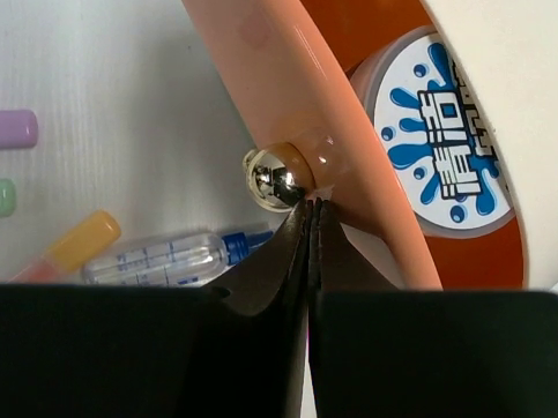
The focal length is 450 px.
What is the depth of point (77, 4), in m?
0.32
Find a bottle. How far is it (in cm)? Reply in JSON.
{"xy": [187, 259], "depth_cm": 31.4}
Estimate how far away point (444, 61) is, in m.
0.14
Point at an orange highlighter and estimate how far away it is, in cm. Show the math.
Location: (97, 232)
Edge pixels: (55, 241), (77, 269)
Apparent span = sqrt((77 - 55)^2 + (269 - 241)^2) = 36 px
True span ≈ 2.4 cm
Depth = focal length * true span / apparent span = 450 * 2.4 / 36 = 30.0 cm
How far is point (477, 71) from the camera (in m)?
0.13
